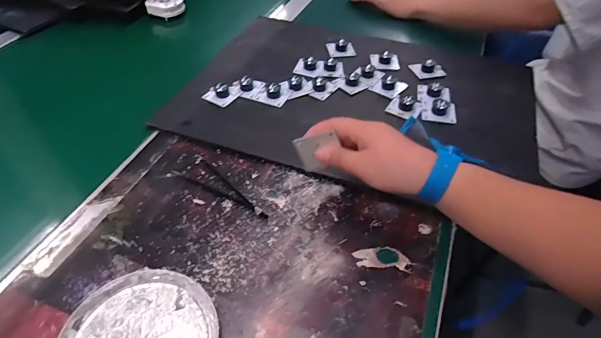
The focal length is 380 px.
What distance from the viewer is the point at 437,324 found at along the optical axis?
0.33 m

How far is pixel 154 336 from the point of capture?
321mm

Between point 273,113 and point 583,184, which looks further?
point 583,184

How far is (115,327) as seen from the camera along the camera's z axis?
32.4 cm

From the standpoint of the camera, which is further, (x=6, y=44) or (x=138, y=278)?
(x=6, y=44)

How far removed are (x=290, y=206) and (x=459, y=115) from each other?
0.28 metres

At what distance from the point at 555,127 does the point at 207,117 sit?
2.251 feet

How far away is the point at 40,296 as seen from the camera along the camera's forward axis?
13.41 inches

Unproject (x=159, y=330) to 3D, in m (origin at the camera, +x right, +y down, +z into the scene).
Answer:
(-0.123, 0.141, 0.325)

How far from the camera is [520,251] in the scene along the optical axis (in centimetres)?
33.8

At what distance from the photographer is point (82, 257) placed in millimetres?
372

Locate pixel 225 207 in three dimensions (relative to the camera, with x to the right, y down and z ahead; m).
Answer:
(-0.084, 0.044, 0.420)

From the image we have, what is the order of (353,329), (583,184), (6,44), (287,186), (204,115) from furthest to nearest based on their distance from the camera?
1. (583,184)
2. (6,44)
3. (204,115)
4. (287,186)
5. (353,329)

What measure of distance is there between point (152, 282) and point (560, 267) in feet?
1.18

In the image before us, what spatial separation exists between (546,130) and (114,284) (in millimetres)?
832

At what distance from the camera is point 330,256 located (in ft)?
1.25

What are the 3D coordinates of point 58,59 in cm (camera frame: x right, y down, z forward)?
(-49.4, -22.2, 77.5)

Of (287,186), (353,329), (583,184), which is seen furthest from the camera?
(583,184)

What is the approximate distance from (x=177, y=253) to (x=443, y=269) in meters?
0.26

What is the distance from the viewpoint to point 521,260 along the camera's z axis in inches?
13.44

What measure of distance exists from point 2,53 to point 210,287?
67.7 cm

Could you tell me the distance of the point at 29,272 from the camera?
35.7cm

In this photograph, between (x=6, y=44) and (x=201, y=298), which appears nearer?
(x=201, y=298)
